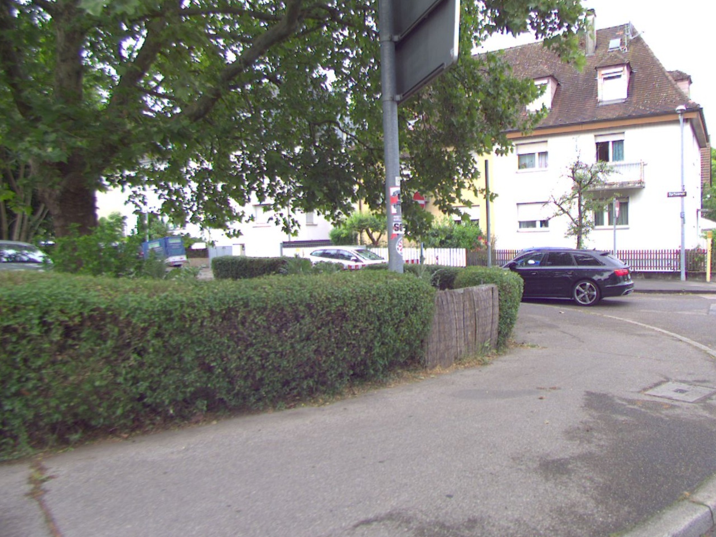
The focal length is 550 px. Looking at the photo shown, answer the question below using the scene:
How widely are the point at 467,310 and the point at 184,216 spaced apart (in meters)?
7.98

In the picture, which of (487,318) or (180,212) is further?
(180,212)

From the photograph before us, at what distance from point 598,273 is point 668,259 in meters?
11.8

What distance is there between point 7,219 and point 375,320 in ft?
69.6

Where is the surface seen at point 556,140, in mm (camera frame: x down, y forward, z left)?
(-5869, 25632, -9499)

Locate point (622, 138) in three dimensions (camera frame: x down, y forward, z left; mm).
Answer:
(-5749, 24271, -12128)

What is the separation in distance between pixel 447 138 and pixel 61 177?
528cm

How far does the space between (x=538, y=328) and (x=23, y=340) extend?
760 centimetres

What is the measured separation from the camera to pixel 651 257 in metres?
20.1

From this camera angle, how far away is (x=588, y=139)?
81.3 feet

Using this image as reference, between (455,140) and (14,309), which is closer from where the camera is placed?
(14,309)

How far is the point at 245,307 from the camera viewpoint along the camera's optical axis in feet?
14.0

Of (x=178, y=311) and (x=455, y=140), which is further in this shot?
(x=455, y=140)

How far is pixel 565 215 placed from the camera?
25613 millimetres

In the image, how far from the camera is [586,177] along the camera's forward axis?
21.7 metres

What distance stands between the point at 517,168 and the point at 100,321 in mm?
25554

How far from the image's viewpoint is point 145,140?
6616 millimetres

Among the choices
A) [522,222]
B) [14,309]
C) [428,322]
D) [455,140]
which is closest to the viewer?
[14,309]

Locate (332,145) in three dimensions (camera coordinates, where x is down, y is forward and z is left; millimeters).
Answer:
(-2177, 10193, 441)

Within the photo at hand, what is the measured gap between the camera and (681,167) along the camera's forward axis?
22.6 m

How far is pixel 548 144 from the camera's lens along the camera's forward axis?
1020 inches

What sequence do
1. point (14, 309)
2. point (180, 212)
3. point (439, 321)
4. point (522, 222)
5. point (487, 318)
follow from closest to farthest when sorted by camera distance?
point (14, 309) < point (439, 321) < point (487, 318) < point (180, 212) < point (522, 222)

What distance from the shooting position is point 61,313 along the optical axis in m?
3.50
